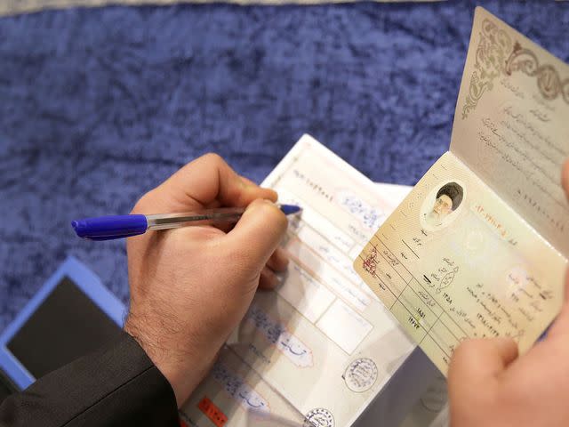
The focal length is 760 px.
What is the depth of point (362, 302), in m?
0.494
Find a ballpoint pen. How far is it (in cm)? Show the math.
Pixel: (159, 221)
Endpoints: (74, 229), (300, 207)
Span in the image = √((300 - 74)² + (229 - 207)²) = 227 px
Real span ≈ 13.7 cm
Distance = focal length · real span / span in the image = 760 · 13.7 / 227 = 45.9 cm
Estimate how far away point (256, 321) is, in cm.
50.5
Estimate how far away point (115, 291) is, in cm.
61.7
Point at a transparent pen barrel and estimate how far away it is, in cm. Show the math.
Pixel: (193, 218)
Endpoints: (148, 222), (244, 211)
Span in the image = √((244 - 148)² + (222 - 211)²) = 97 px
Real span ≈ 6.2 cm
Distance = focal length · real span / span in the image = 760 · 6.2 / 97 = 48.6 cm
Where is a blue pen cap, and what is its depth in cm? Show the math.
Pixel: (110, 227)
Endpoints: (74, 229), (148, 224)
Span in the image = √((148 - 74)² + (229 - 224)²) = 74 px
Real span ≈ 4.4 cm
Distance = focal length · real span / span in the image = 760 · 4.4 / 74 = 45.2 cm
